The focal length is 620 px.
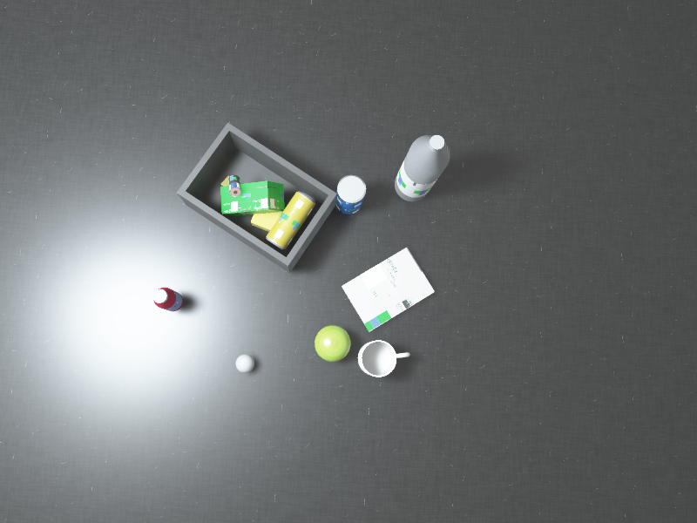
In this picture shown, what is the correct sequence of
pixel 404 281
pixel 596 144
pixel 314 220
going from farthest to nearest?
pixel 596 144, pixel 404 281, pixel 314 220

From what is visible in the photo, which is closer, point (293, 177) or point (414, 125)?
point (293, 177)

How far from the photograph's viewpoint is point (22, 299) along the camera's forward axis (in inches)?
57.26

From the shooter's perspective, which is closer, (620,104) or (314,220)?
(314,220)

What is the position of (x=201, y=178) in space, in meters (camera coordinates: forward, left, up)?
(1.446, 0.341, 0.194)

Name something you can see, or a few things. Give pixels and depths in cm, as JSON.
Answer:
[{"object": "book", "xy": [388, 288], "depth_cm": 150.1}, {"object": "battery", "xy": [234, 186], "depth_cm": 139.4}, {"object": "box", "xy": [253, 199], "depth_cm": 140.4}, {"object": "bottle", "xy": [167, 299], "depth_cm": 136.1}]

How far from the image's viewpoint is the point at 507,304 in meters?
1.52

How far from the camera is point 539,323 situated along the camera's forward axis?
152.2 centimetres

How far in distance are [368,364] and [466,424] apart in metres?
0.27

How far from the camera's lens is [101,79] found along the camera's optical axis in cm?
154.7

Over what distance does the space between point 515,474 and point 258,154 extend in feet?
3.17

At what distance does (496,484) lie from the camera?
145.8 centimetres

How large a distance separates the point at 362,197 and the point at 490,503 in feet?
2.53

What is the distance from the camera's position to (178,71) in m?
1.56

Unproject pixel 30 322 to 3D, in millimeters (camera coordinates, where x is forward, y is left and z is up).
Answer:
(1448, 742, -141)

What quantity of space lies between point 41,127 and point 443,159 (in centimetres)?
98.0

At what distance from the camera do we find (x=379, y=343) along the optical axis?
1485mm

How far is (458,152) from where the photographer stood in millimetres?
1576
